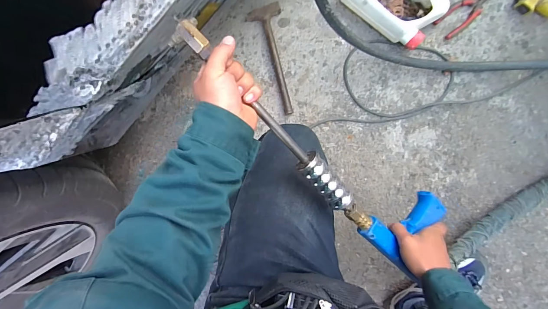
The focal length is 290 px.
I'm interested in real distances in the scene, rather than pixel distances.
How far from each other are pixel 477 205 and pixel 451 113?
23.7 cm

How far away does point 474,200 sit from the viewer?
0.73 meters

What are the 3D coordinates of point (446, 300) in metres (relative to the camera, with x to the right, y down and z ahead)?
(0.244, 0.206, 0.414)

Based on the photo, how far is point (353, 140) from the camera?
0.76 metres

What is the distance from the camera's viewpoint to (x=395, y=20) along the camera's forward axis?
0.68 metres

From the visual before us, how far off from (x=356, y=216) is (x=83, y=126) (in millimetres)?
432

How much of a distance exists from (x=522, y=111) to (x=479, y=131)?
0.368ft

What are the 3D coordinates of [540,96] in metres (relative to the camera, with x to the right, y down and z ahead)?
(0.658, -0.143, 0.722)

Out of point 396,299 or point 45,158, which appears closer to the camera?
point 45,158

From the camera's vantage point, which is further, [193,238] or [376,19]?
[376,19]

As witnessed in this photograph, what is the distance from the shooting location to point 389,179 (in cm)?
75.0

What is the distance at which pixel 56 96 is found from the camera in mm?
323

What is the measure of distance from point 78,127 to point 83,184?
181 mm

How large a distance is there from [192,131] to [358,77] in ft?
1.81

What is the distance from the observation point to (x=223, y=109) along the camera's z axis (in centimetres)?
34.9

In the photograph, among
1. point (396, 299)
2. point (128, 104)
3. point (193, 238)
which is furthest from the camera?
point (396, 299)

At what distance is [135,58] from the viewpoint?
37.9cm

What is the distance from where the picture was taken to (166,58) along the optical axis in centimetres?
45.7

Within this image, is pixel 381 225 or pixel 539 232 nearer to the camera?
pixel 381 225

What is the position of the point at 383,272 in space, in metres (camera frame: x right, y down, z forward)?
(0.280, 0.303, 0.754)

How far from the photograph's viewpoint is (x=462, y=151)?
0.74 m

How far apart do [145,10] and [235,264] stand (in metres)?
0.39

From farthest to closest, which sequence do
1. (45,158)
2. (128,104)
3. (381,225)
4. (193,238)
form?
(381,225) → (128,104) → (45,158) → (193,238)
